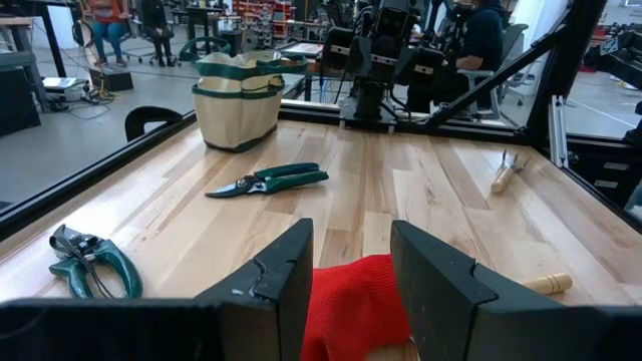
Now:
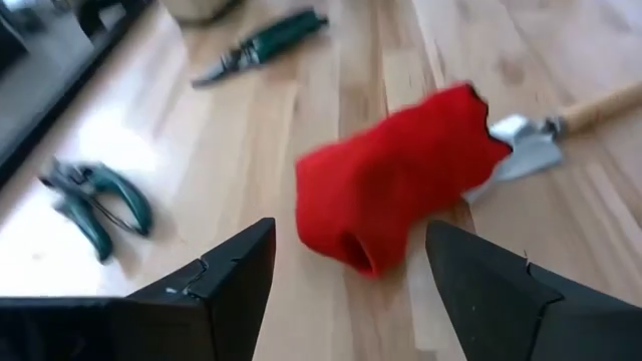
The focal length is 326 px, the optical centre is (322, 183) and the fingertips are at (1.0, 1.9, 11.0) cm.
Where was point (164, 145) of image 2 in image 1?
[165, 238]
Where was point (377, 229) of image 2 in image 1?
[343, 345]
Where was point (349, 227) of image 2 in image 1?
[322, 336]
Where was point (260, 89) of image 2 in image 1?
[261, 213]
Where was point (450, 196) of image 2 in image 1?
[402, 332]
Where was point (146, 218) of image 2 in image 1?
[136, 293]
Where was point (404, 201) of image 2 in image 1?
[366, 324]
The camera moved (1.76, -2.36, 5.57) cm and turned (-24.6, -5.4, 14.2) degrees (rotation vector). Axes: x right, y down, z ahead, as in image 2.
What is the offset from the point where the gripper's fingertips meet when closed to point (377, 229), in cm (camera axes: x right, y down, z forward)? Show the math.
In image 1: (343, 345)
Lens distortion: small
Without the rotation = (343, 345) rotated by (24.6, 5.4, -14.2) degrees = (390, 183)
Shift in y = 183 - 229 = -46 px
Pixels from centre = 183 - 183 = 0 px
Depth = (focal length * move down - pixels from centre * move ahead) / shift = (326 * (-2.36) - 0 * 5.57) / (-46) = (-769.36 - 0) / (-46) = -769.36 / (-46) = 16.7 cm
Right of the camera = (x - centre x) * depth / focal length = (377 - 322) * 16.7 / 326 = 2.8 cm
Down from the camera = (y - centre y) * depth / focal length = (229 - 183) * 16.7 / 326 = 2.4 cm
From the fingertips = (right, down, depth) - fingertips = (2.8, 2.4, 16.7) - (1.0, 1.9, 11.0) = (1.8, 0.5, 5.7) cm
Would closing now pinch that exact spot? no
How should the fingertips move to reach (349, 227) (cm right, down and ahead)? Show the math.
In image 1: (322, 336)
Lens distortion: small
Without the rotation = (322, 336) rotated by (24.6, 5.4, -14.2) degrees = (369, 180)
Shift in y = 180 - 227 = -47 px
Pixels from centre = 180 - 183 = -3 px
Depth = (focal length * move down - pixels from centre * move ahead) / shift = (326 * (-2.36) - (-3) * 5.57) / (-47) = (-769.36 - (-16.71)) / (-47) = -752.65 / (-47) = 16.0 cm
Right of the camera = (x - centre x) * depth / focal length = (349 - 322) * 16.0 / 326 = 1.3 cm
Down from the camera = (y - centre y) * depth / focal length = (227 - 183) * 16.0 / 326 = 2.2 cm
From the fingertips = (right, down, depth) - fingertips = (1.3, 2.2, 16.0) - (1.0, 1.9, 11.0) = (0.3, 0.3, 5.0) cm
Would closing now pinch that exact spot? no
